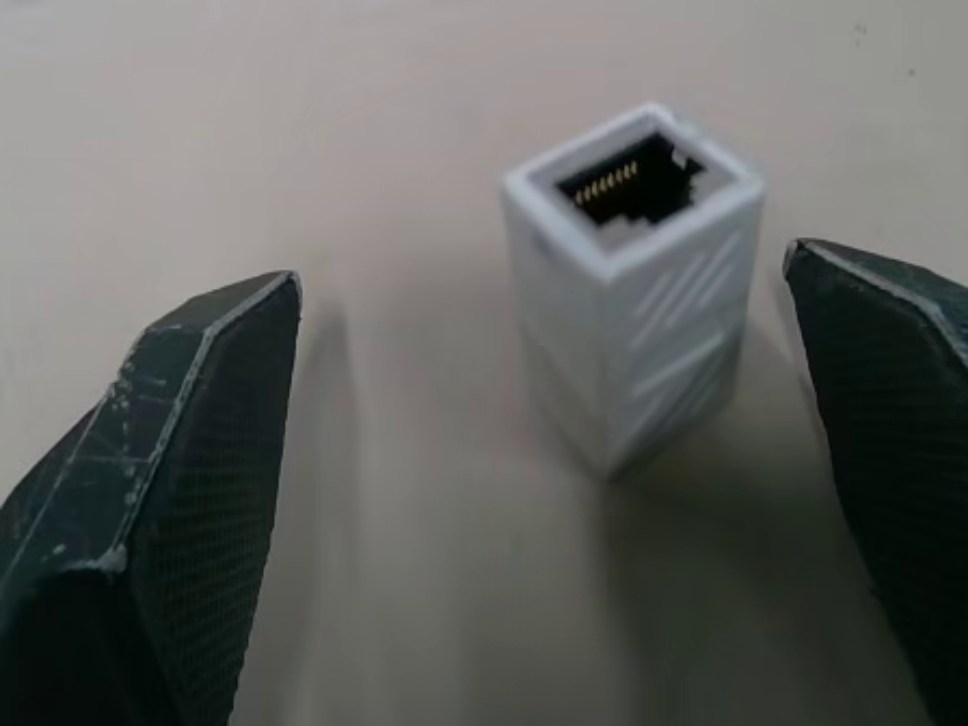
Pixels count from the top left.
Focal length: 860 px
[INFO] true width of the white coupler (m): 0.024
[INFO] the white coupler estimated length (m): 0.036
